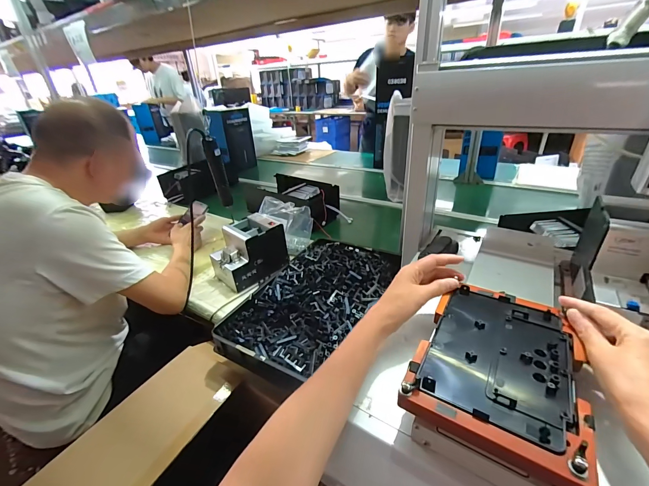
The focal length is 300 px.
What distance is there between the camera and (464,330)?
1.226ft

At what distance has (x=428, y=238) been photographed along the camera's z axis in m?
0.70

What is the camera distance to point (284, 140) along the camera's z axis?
2.39 meters

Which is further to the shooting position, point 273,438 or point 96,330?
point 96,330

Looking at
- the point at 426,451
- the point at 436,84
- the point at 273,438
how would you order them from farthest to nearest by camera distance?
the point at 436,84
the point at 426,451
the point at 273,438

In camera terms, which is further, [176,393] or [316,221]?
[316,221]

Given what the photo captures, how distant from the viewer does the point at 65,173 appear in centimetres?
71.6

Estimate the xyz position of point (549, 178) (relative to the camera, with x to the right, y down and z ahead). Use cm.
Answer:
(104.3, -30.0, 139.1)

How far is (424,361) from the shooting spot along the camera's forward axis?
33.8 cm

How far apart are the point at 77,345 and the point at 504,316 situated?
0.90 meters

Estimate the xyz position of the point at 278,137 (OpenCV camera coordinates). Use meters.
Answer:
(-0.361, -0.819, 2.328)

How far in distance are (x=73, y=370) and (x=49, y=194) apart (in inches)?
16.38

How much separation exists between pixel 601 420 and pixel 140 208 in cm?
179.7

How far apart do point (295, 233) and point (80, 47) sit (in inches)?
52.92

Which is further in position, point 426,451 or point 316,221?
point 316,221

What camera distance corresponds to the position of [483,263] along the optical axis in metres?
0.55

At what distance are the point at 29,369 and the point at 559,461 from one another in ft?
2.99

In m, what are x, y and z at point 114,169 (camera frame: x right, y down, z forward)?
(-0.627, -0.219, 0.894)

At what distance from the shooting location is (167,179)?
5.586 ft

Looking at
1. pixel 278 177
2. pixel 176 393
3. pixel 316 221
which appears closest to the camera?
pixel 176 393

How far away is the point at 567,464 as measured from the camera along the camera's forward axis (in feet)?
0.80

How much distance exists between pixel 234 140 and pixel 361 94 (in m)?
0.88

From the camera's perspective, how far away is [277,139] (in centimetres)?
232.0
